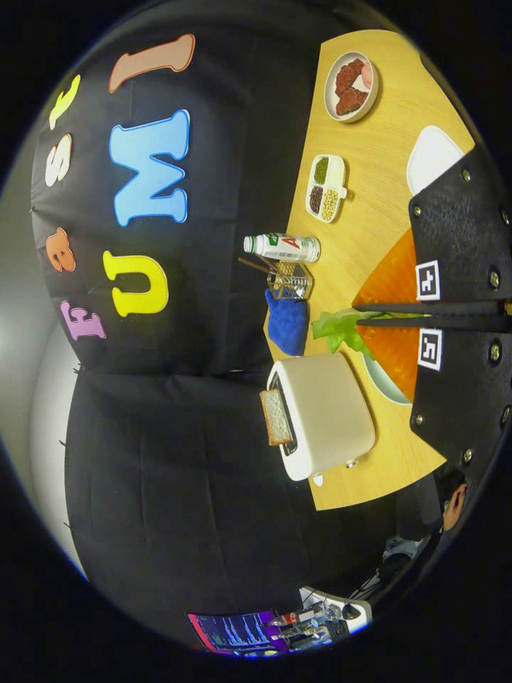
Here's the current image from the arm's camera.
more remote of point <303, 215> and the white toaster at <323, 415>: Point <303, 215>
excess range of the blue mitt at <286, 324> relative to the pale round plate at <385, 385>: 34 cm
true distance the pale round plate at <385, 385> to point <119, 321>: 111 cm
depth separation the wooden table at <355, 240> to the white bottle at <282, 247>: 12 cm
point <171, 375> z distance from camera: 122 cm
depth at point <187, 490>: 85 cm
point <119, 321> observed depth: 88 cm
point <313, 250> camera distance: 52 cm
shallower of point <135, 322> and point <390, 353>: Point <390, 353>
